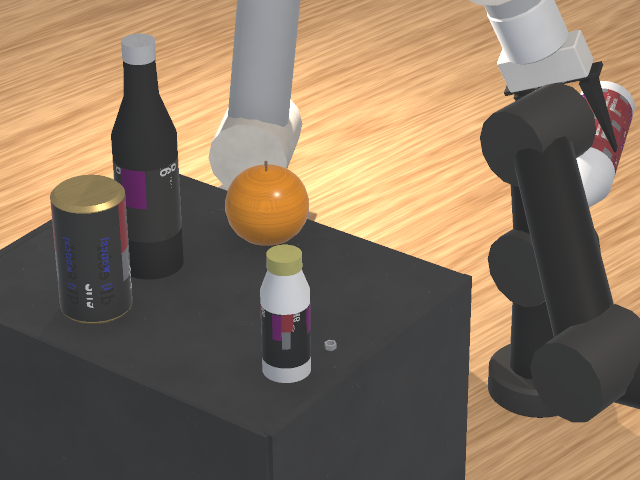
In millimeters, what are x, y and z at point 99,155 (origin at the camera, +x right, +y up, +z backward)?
(-289, 111, -2558)

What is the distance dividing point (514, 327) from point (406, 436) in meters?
0.27

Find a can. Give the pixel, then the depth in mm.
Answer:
(91, 248), 1713 mm

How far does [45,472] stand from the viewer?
1.82 meters

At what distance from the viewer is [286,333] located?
1649mm

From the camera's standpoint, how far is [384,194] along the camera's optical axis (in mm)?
2460

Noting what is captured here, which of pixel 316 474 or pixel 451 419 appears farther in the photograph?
pixel 451 419

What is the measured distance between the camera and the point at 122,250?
173.5cm

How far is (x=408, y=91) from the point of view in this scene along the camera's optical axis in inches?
106.85

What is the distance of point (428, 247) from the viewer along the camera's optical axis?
2346 millimetres

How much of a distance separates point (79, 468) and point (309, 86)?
1.06 meters

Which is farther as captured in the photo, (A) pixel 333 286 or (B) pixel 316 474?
(A) pixel 333 286

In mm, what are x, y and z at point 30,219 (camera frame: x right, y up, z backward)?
(-359, 25, -2414)

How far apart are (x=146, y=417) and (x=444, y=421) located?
12.66 inches

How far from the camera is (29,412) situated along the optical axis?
1792 millimetres

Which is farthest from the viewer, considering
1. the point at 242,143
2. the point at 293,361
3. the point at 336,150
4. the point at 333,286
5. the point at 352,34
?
the point at 352,34

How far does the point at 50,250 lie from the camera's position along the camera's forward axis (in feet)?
6.14

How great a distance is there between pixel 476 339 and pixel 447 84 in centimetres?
65.0
